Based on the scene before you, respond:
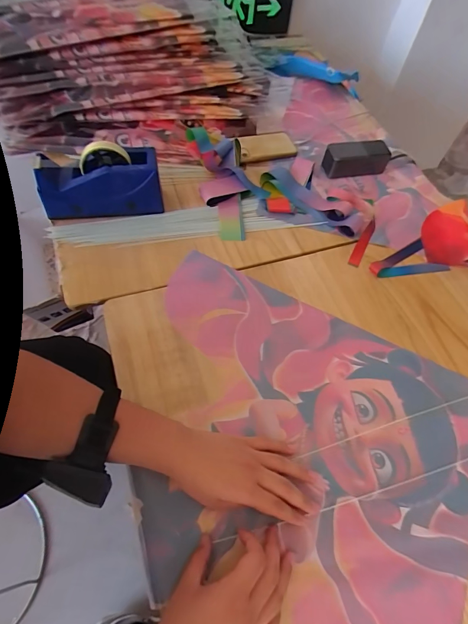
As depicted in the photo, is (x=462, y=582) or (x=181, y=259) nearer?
(x=462, y=582)

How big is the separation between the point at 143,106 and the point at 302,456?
72.7 centimetres

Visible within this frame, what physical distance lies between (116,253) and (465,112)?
161.7cm

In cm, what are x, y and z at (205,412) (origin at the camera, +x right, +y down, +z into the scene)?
(-3.9, 14.0, 49.4)

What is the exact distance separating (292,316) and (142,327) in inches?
9.41

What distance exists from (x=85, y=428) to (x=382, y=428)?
1.265 ft

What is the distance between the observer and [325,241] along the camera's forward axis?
66.3 centimetres

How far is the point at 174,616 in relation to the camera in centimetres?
33.7

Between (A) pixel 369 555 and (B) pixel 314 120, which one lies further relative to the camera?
(B) pixel 314 120

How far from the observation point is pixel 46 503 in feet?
2.798

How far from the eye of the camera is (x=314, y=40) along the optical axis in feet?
3.599

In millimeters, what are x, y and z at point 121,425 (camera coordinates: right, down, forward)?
(-126, 127, 400)

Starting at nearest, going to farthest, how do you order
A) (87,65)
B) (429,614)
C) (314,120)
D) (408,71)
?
(429,614)
(87,65)
(314,120)
(408,71)

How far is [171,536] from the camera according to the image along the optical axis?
417 mm

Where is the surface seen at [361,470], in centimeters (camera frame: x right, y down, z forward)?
(16.8, 20.8, 46.8)

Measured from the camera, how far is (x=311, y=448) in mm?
476

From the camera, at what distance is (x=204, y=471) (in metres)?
0.403

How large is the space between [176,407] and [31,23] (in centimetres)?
78.5

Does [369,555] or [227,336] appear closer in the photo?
[369,555]

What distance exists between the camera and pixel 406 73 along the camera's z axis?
1.324m

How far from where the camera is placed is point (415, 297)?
606mm

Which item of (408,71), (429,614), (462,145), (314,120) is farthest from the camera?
(462,145)

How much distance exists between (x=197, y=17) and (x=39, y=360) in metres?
0.763
